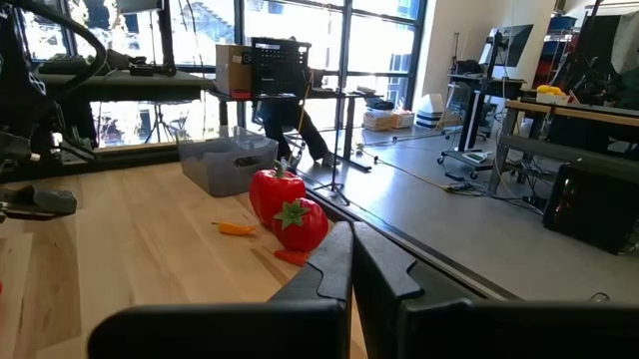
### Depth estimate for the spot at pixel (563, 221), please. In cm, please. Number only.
232

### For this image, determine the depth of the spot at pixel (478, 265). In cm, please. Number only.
189

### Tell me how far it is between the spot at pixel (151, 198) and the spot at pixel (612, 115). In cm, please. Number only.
265

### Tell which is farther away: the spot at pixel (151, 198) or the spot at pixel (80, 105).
spot at pixel (80, 105)

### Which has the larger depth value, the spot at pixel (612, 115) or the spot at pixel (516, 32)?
spot at pixel (516, 32)

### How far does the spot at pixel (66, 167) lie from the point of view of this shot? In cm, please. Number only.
61

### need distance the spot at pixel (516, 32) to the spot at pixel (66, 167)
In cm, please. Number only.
350

